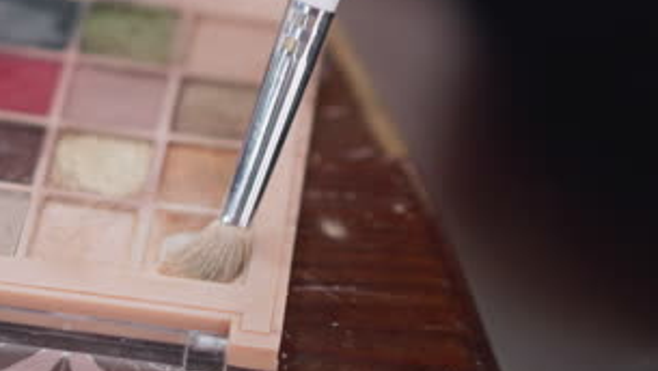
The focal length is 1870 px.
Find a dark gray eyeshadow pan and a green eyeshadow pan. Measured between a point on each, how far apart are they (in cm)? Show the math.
Dark gray eyeshadow pan: at (29, 18), depth ≈ 35.4 cm
Green eyeshadow pan: at (130, 31), depth ≈ 35.5 cm
Offset in the image plane ≈ 1.9 cm
Depth offset = 35.5 - 35.4 = 0.1 cm
Straight-line distance = sqrt(offset in the image plane^2 + depth offset^2) = sqrt(1.9^2 + 0.1^2) = 1.9 cm
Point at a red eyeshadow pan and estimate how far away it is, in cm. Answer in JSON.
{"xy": [9, 83], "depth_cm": 34.4}
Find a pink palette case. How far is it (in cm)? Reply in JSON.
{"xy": [85, 149], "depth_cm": 33.6}
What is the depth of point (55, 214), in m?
0.326
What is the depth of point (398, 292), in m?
0.328
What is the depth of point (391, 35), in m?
0.374
